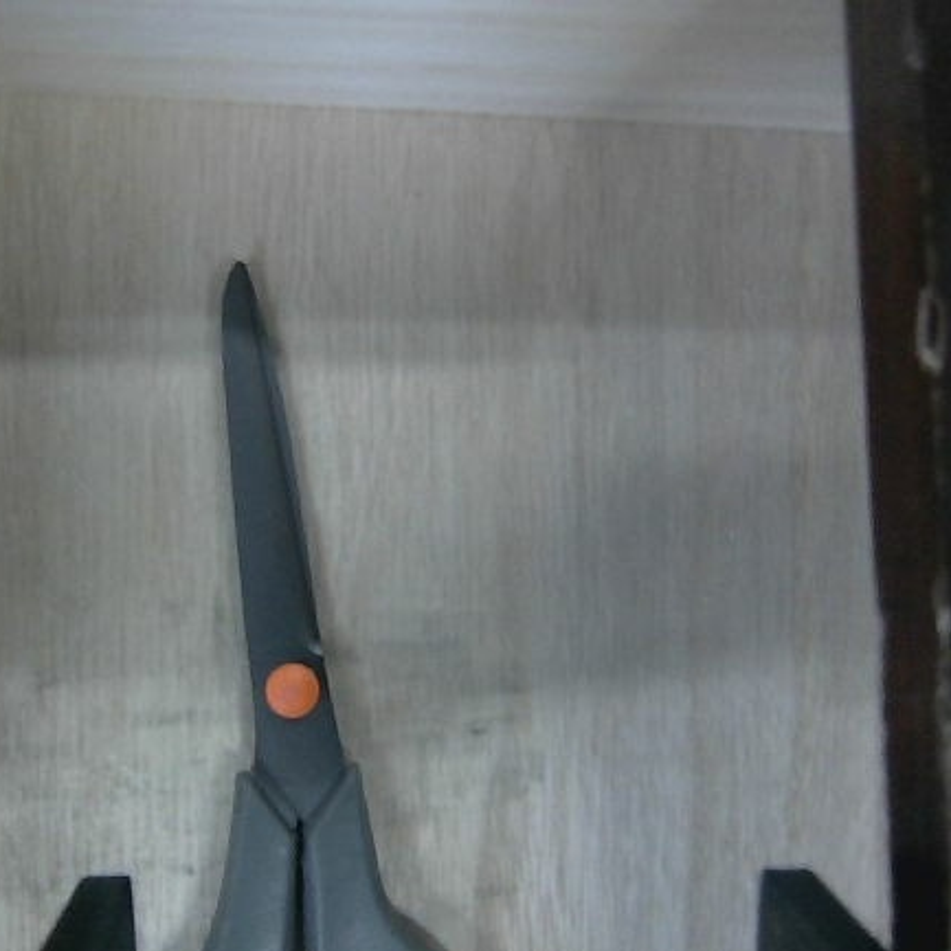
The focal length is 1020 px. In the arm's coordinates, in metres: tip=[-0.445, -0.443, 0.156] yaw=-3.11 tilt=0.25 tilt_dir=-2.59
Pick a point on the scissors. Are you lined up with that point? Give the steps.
Scissors: at (308, 943)
Going straight down, the gripper lands at: (385, 833)
Error right in the picture ~ -0.016 m
Error up in the picture ~ -0.018 m
Picture right, in the arm's axes = (cos(yaw), sin(yaw)) = (cos(-3.11), sin(-3.11)) = (-1.000, -0.032)
Picture up, in the arm's axes = (-sin(yaw), cos(yaw)) = (0.032, -1.000)
Move = error right * picture right + error up * picture up = -0.016 * (-1.000, -0.032) + (-0.018) * (0.032, -1.000) = (0.015, 0.019) m
New position = tip + move = (-0.445, -0.443) + (0.015, 0.019) = (-0.430, -0.424) m
Length of the move = sqrt(0.015**2 + 0.019**2) = 0.024 m
Lined up (within 0.02 m)? 0.024 >= 0.02, so no
